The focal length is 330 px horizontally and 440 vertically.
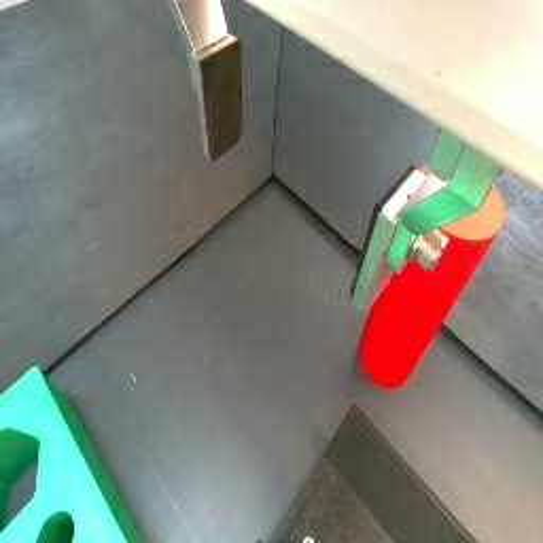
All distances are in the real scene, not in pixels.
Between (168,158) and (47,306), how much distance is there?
0.153 meters

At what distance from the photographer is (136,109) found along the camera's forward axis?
324mm

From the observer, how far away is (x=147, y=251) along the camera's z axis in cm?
33.4

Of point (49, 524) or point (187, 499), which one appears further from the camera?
point (187, 499)

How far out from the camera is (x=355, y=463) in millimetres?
248

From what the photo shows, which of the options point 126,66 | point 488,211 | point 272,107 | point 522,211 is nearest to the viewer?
point 488,211

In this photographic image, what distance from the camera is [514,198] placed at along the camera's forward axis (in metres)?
0.287

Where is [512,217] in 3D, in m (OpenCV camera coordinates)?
(0.216, -0.037, 0.287)

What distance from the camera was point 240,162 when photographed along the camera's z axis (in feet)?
1.265

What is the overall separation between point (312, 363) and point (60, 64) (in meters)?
0.301

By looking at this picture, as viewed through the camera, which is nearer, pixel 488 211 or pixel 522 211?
pixel 488 211

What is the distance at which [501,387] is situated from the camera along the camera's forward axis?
294 millimetres

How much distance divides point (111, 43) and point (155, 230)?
0.449 ft

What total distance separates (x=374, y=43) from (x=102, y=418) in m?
0.295

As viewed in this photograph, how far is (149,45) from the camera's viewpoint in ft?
1.077

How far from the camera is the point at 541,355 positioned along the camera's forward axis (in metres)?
0.275

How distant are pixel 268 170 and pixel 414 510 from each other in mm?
298

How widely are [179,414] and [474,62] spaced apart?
0.275 meters

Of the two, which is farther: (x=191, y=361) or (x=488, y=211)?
(x=191, y=361)

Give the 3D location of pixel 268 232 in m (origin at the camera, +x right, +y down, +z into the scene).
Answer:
(0.004, -0.035, 0.378)

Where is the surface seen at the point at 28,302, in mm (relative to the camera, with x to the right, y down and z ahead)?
(-203, 18, 283)

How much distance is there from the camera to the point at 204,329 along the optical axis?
32.0 centimetres

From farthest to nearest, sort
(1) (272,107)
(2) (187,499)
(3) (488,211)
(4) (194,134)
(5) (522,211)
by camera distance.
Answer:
(1) (272,107) > (4) (194,134) > (5) (522,211) > (2) (187,499) > (3) (488,211)
